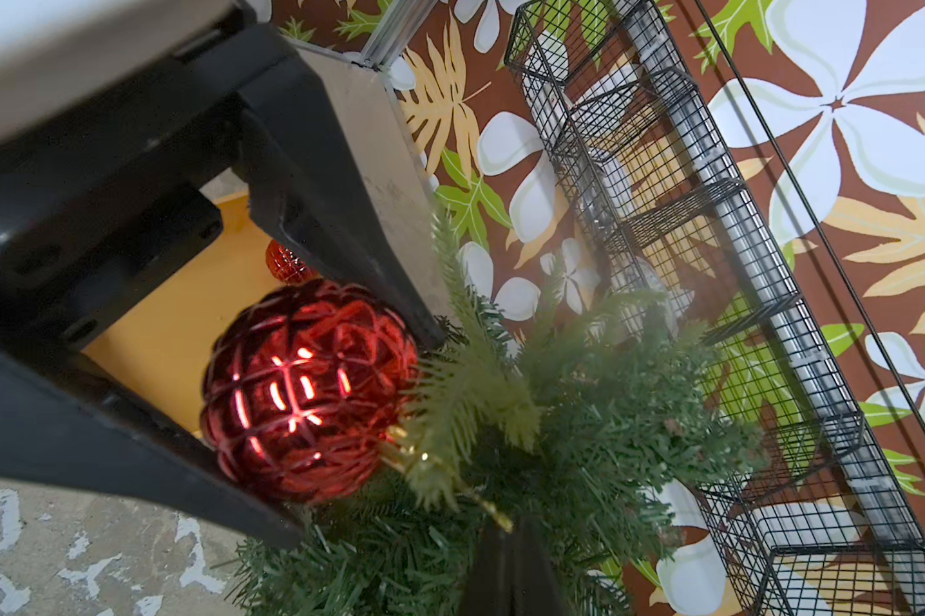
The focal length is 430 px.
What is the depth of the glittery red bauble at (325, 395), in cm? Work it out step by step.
Real span ≈ 4.4 cm
Endpoints: (212, 353), (394, 421)
Apparent span = sqrt((394 - 212)^2 + (421 - 353)^2) = 194 px
Distance from the camera = focal length * real span / apparent span = 430 * 4.4 / 194 = 9.8 cm
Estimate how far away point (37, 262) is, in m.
0.080
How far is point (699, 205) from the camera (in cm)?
47.1
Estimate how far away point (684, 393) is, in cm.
17.8
